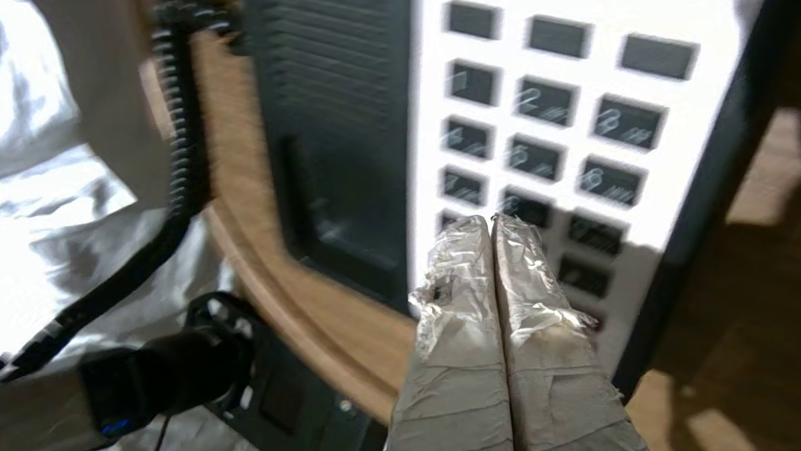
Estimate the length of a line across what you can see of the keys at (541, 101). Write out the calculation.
Physical size ≈ 1.4 cm
Opposite edges: (518, 95), (570, 109)
Size in pixels = sqrt((570 - 518)^2 + (109 - 95)^2) = 54 px
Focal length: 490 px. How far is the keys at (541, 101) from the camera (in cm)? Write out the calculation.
Depth = focal length * physical size / size in pixels = 490 * 1.4 / 54 = 12.7 cm
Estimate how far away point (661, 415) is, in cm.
19.3
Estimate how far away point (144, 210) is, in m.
0.586
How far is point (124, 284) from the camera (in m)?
0.318
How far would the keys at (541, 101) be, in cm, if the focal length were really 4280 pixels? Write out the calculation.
Depth = focal length * physical size / size in pixels = 4280 * 1.4 / 54 = 111.0 cm
